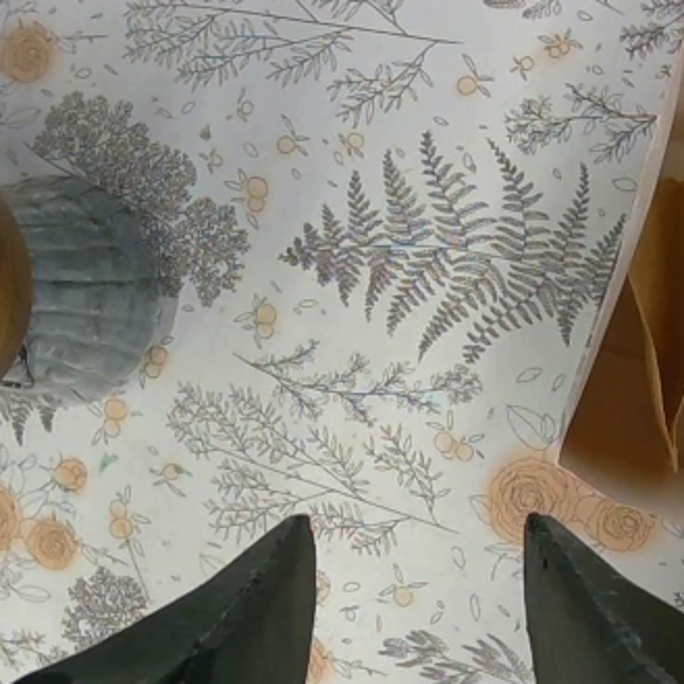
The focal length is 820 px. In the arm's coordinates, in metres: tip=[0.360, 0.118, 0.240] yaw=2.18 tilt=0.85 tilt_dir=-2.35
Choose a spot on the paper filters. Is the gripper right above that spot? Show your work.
Paper filters: at (676, 321)
Where the gripper would land: (525, 453)
Offset right in the image ≈ 0.060 m
Offset up in the image ≈ 0.052 m
Image right, in the arm's axes = (cos(yaw), sin(yaw)) = (cos(2.18), sin(2.18)) = (-0.572, 0.820)
Image up, in the arm's axes = (-sin(yaw), cos(yaw)) = (-0.820, -0.572)
Move = offset right * image right + offset up * image up = 0.060 * (-0.572, 0.820) + 0.052 * (-0.820, -0.572) = (-0.077, 0.019) m
Target = tip + move = (0.360, 0.118) + (-0.077, 0.019) = (0.283, 0.137) m
Length of the move = sqrt((-0.077)^2 + 0.019^2) = 0.079 m
Lined up (within 0.02 m)? 0.079 >= 0.02, so no
